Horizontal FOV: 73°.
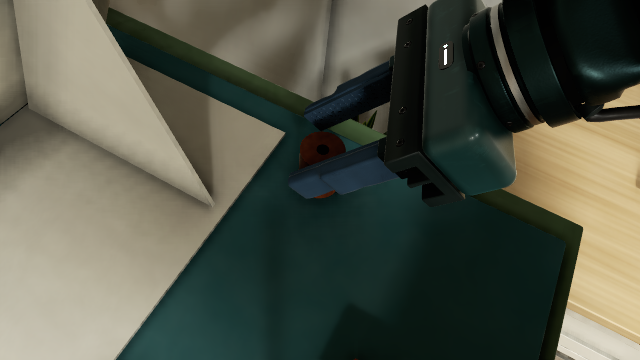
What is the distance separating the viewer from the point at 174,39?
420 millimetres

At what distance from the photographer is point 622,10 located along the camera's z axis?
0.17 meters

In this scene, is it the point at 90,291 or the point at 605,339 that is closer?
the point at 90,291

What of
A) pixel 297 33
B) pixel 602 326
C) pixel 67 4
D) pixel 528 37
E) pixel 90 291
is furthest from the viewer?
pixel 297 33

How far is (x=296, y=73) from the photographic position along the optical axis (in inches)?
40.95

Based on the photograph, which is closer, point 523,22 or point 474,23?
point 523,22

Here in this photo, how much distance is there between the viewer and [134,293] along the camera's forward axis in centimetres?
27.4

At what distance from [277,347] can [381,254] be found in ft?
0.31

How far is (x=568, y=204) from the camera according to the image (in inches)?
20.09

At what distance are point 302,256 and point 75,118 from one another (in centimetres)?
19.0

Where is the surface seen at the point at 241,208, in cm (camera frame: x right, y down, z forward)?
(-5.7, 2.1, 31.5)

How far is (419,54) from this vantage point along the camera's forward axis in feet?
0.77

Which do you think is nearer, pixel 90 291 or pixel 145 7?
pixel 90 291

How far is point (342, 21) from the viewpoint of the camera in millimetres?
1063

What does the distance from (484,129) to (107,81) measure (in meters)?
0.20

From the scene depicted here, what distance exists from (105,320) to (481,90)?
25.0 centimetres

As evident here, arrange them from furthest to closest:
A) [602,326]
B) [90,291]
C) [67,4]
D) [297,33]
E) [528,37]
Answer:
[297,33]
[602,326]
[90,291]
[67,4]
[528,37]

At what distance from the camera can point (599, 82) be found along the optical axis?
0.579ft

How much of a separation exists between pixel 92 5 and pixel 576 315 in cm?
53.0

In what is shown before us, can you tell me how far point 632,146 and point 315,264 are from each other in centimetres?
50.3

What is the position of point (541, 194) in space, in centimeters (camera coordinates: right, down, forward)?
(26.4, 1.7, 51.5)

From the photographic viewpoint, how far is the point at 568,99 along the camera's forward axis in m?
0.19

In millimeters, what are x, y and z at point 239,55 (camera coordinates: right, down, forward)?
(-140, -217, 754)
